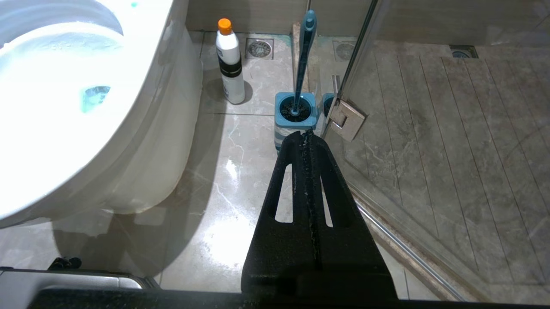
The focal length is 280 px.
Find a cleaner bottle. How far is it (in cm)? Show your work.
Location: (226, 39)
Edges: (219, 62), (240, 59)
Span in the image = √((240 − 219)² + (62 − 59)²) = 21 px
Physical span ≈ 5.4 cm
Distance = focal length × physical span / span in the image = 280 × 5.4 / 21 = 72.0 cm
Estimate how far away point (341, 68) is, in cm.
46.0
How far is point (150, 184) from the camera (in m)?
0.60
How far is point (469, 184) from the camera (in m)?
0.43
